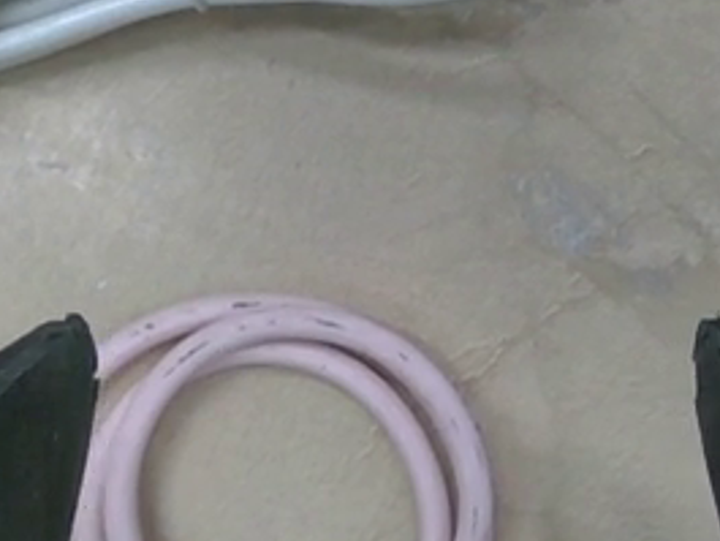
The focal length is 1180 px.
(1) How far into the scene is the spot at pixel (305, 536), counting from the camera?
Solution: 26.6 centimetres
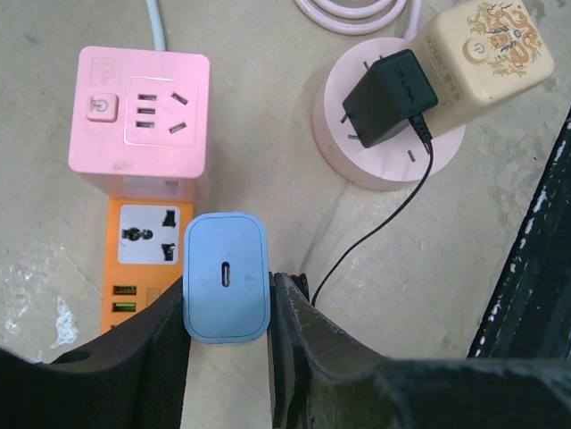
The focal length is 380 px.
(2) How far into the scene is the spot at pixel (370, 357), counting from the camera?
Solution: 7.5 centimetres
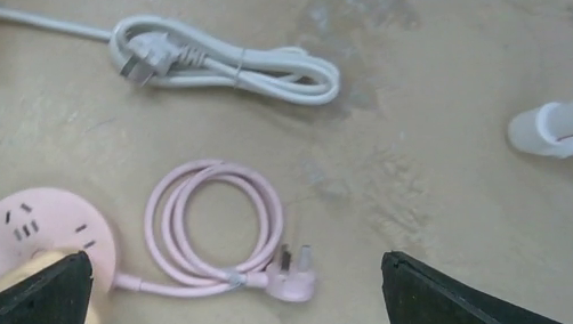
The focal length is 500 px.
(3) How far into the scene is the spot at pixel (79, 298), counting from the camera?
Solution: 12.7 centimetres
